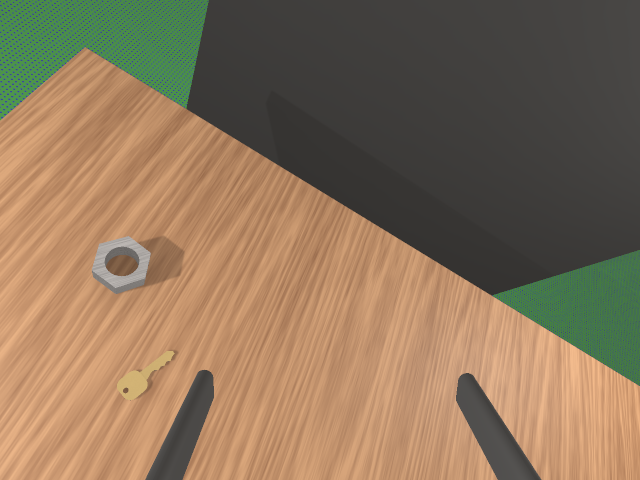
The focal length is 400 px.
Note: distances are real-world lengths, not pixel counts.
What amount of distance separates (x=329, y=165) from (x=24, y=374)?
2.366 ft

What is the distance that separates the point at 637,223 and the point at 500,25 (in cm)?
47.9

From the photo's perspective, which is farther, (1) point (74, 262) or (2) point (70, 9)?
(2) point (70, 9)

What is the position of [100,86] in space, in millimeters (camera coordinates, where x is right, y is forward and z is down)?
(-213, 384, -149)

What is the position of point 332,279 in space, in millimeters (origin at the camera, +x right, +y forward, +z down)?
(13, 415, 41)

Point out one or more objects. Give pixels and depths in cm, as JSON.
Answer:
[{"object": "key", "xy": [140, 378], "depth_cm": 30.8}, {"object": "nut", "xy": [117, 250], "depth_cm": 32.5}]

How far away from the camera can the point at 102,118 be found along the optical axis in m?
0.374

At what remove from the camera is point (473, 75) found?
624mm

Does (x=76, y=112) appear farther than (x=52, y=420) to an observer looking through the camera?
Yes

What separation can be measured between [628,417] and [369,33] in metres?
0.664

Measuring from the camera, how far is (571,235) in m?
0.829

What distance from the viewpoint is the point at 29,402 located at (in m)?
0.277

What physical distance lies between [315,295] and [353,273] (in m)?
0.054

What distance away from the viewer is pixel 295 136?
87.1 centimetres

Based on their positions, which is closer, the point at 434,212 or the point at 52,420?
the point at 52,420

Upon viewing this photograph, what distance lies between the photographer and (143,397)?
30.7cm

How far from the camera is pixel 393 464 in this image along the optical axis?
14.61 inches

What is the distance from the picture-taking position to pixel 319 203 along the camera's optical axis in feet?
1.456
